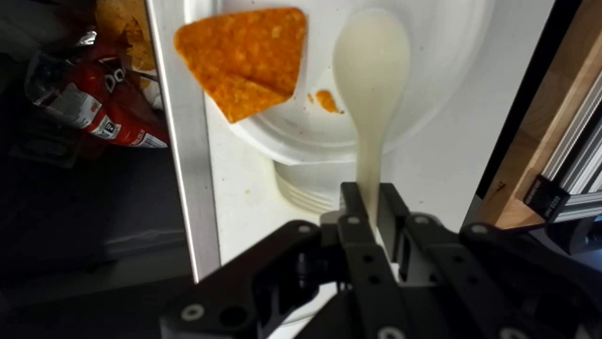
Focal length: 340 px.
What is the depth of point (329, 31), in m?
0.168
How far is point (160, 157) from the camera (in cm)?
49.5
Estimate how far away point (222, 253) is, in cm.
22.6
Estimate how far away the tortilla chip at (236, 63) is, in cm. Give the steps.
True span ≈ 5.3 cm
Opposite edges: (196, 79), (305, 38)
Apparent span = √((305 − 196)² + (79 − 38)²) = 116 px
Distance from the camera = focal length × true span / apparent span = 340 × 5.3 / 116 = 15.5 cm
